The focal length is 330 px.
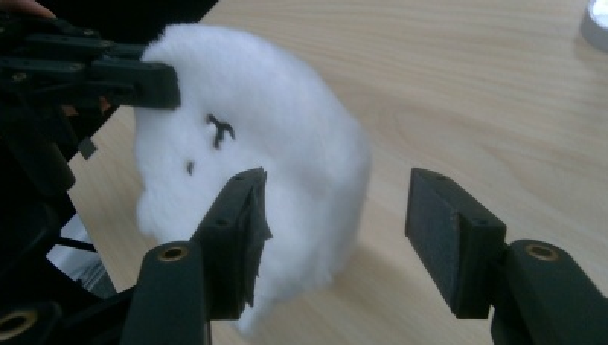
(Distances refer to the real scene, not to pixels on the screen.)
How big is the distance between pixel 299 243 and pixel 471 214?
8.9 centimetres

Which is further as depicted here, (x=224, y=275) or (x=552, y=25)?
(x=552, y=25)

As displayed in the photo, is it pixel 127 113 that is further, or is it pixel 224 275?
pixel 127 113

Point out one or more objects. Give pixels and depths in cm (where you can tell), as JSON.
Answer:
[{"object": "white fluffy toy", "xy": [252, 164]}, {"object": "pale wooden worktop", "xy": [456, 86], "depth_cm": 24.7}]

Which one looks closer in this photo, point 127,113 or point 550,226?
point 550,226

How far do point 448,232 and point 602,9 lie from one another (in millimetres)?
239

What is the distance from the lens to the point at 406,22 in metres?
0.30

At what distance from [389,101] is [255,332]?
0.20m

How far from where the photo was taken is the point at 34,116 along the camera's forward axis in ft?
0.51

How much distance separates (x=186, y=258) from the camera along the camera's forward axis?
65 millimetres

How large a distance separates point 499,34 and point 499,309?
9.94 inches

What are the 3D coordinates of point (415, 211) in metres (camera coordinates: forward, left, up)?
(0.101, -0.034, -0.012)

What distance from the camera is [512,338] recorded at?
65 millimetres

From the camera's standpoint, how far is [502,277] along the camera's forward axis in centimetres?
6.9

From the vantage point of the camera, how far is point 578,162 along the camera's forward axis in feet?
0.61

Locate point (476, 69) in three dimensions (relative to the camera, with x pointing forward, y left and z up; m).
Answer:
(0.246, -0.130, 0.077)

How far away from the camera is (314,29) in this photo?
356 mm

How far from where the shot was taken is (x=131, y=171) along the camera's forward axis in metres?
0.37
